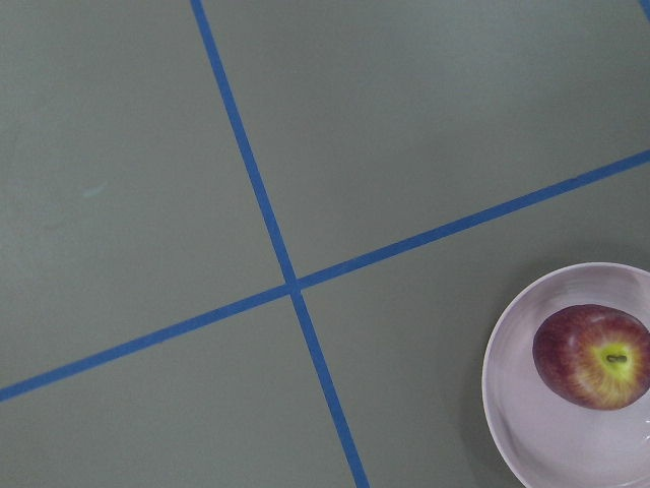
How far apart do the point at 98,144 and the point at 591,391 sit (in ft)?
1.49

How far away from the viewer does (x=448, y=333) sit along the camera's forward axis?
40.3cm

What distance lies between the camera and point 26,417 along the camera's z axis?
1.311ft

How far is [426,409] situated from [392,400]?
0.03 metres

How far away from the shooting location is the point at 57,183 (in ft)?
1.41

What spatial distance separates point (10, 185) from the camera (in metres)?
0.43

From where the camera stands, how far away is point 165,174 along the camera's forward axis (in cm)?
43.0

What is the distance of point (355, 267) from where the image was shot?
1.357 ft

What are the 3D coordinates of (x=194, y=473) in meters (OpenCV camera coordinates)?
(-0.108, 0.188, 0.390)

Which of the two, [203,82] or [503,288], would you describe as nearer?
[503,288]

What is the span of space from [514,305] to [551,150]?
15.0 centimetres

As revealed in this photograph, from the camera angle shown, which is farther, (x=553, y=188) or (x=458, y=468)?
(x=553, y=188)

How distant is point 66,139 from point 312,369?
1.012 feet

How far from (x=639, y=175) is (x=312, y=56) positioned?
316 mm

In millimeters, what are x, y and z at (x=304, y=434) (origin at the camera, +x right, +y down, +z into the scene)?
(-17, 157, 393)

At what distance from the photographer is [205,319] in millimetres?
409

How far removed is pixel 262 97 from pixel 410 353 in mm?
267

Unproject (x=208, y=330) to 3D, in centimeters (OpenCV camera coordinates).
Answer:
(-10.1, 7.3, 40.8)

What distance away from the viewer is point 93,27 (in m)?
0.45

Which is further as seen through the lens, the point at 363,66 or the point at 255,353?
the point at 363,66

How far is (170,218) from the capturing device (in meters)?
0.42
